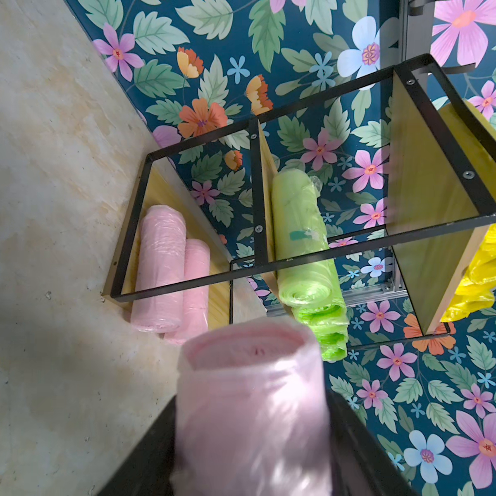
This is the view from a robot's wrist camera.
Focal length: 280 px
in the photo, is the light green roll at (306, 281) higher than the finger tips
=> Yes.
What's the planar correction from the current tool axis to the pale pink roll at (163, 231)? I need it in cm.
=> Left: 11.5 centimetres, then down: 4.1 centimetres.
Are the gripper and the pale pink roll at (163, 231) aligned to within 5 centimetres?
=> No.
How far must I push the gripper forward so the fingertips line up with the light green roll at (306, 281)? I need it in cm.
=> 14.3 centimetres.
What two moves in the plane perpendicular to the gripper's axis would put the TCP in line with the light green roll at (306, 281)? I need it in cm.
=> Right: 3.9 centimetres, then down: 4.5 centimetres.
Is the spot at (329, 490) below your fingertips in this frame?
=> Yes.
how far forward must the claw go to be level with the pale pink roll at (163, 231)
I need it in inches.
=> 9.4 inches.
